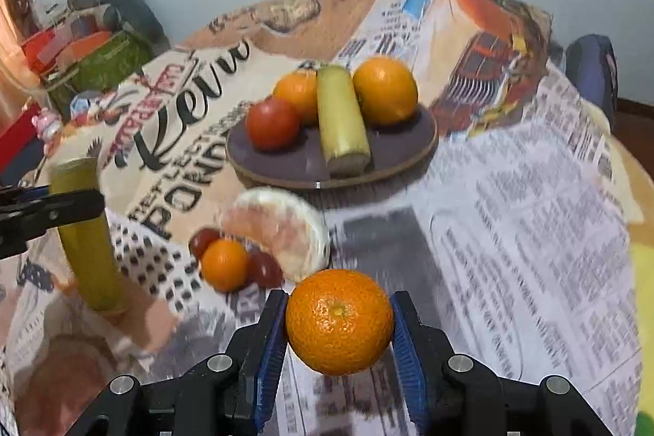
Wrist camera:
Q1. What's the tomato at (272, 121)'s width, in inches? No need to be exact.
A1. 2 inches wide.

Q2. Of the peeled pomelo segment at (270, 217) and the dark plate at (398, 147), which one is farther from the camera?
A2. The farther one is the dark plate.

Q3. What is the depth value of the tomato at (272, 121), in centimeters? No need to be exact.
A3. I'd estimate 27 centimeters.

